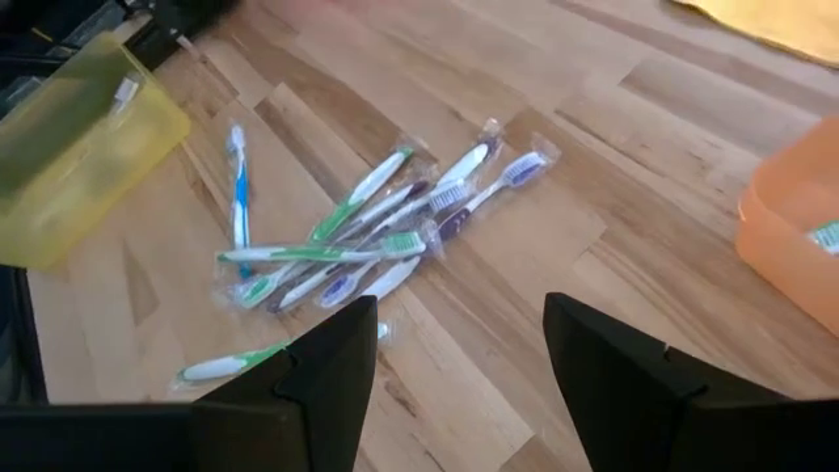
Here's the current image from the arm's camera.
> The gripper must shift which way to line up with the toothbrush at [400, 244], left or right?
left
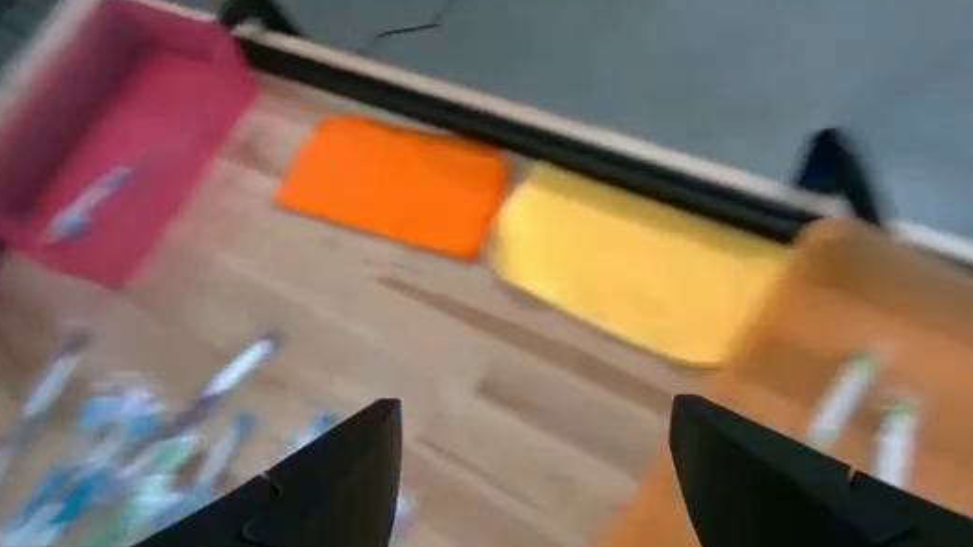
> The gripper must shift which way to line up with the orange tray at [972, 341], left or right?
right
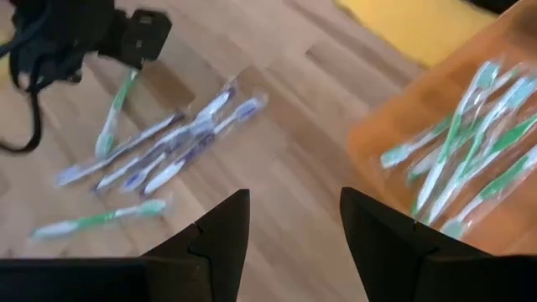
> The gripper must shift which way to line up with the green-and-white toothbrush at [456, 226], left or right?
right
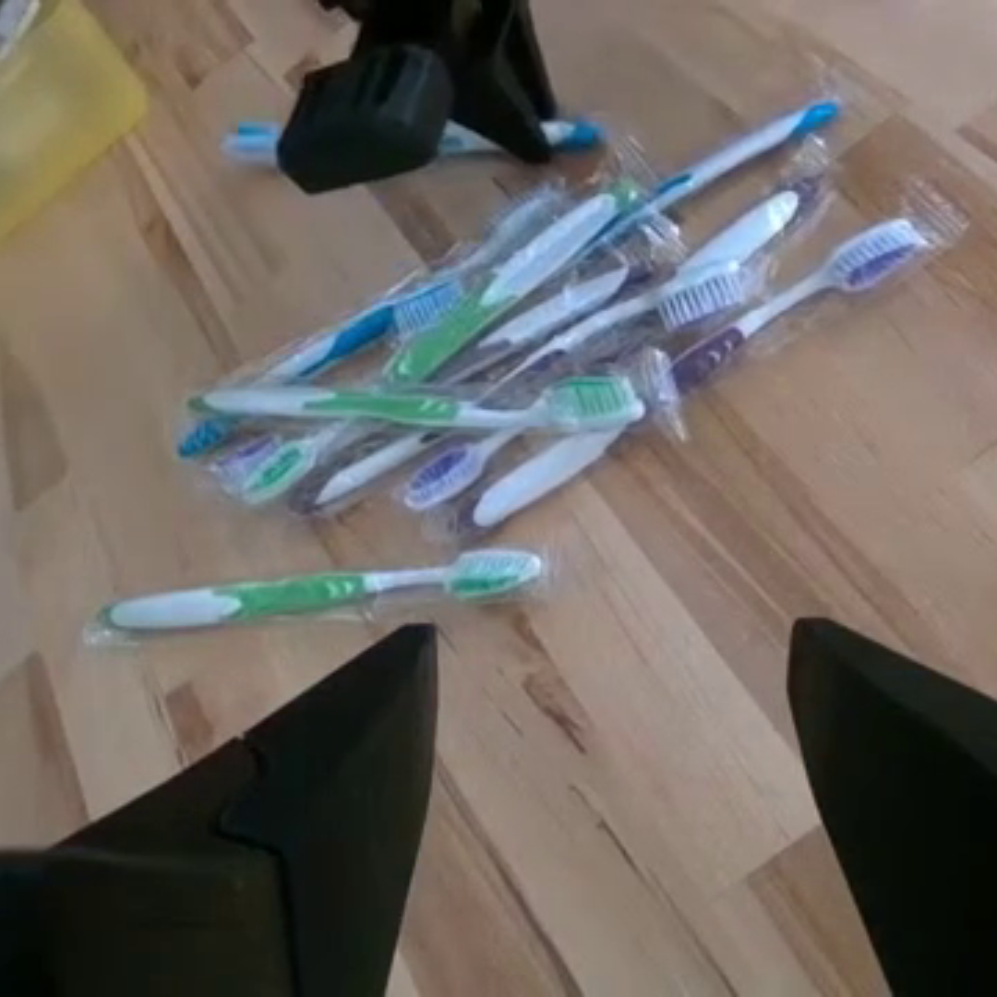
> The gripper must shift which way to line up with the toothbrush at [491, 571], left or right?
left
